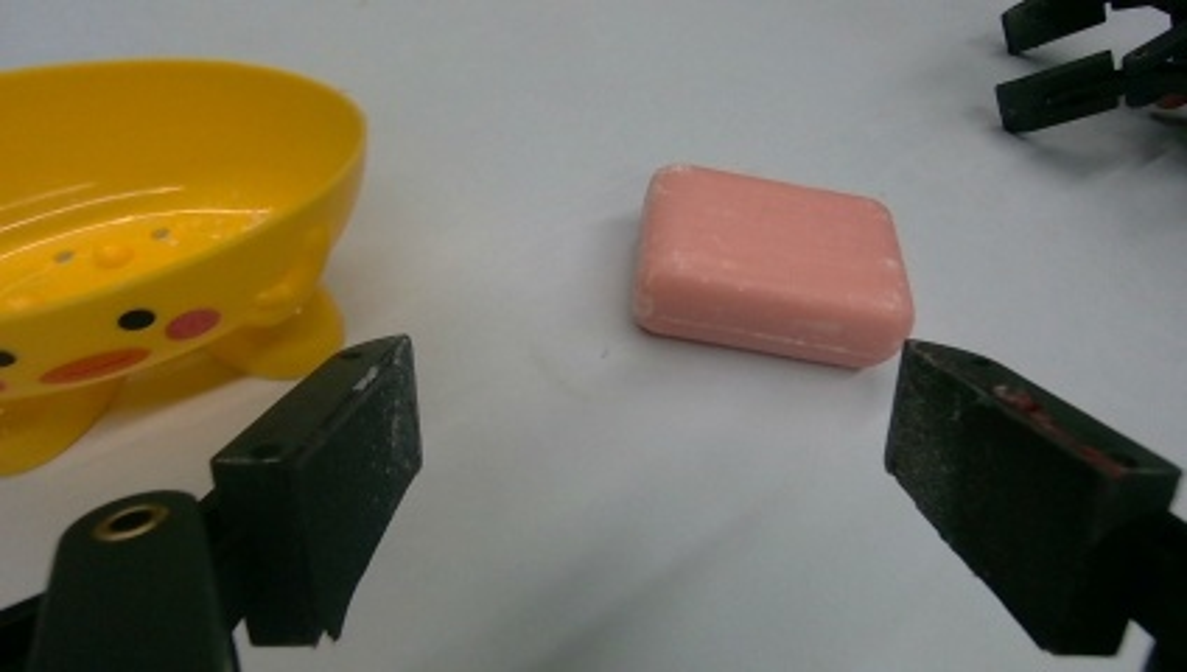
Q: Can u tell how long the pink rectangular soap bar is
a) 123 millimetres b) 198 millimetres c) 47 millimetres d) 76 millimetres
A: d)
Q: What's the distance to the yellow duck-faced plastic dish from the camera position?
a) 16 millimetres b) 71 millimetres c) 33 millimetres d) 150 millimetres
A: d)
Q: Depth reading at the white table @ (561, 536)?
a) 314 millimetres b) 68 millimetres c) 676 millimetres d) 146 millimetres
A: d)
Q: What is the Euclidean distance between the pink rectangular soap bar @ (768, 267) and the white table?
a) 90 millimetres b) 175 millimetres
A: a)
